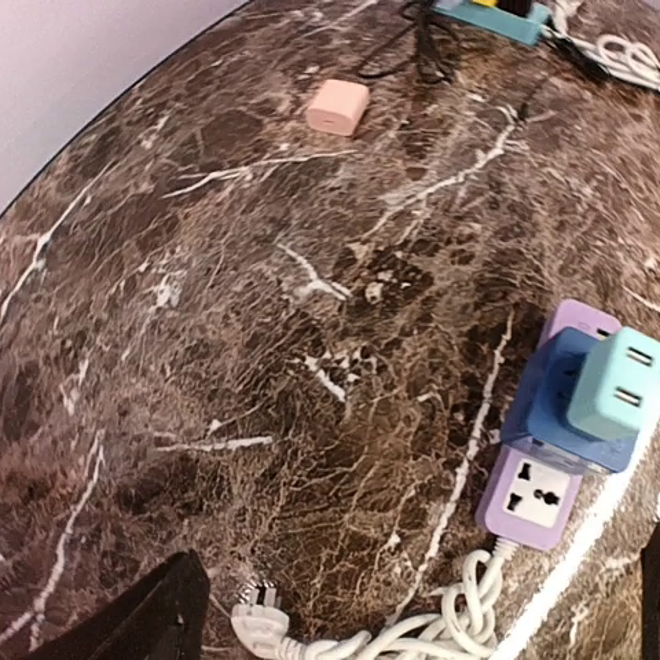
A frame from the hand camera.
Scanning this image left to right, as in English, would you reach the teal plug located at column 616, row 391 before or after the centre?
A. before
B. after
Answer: B
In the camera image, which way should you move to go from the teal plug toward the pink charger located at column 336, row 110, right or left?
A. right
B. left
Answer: B
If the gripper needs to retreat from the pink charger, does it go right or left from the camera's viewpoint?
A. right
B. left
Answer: A
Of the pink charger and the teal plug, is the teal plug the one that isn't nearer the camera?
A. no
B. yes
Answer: A
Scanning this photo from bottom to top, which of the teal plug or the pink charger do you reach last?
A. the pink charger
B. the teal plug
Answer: A
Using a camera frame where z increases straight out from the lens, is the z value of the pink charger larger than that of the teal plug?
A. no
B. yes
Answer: B
